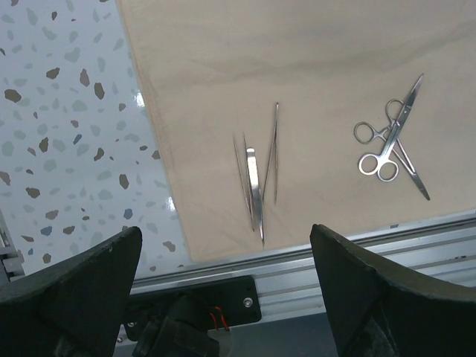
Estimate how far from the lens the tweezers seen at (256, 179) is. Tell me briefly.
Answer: 37.8 centimeters, roughly.
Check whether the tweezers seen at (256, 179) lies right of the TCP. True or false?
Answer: true
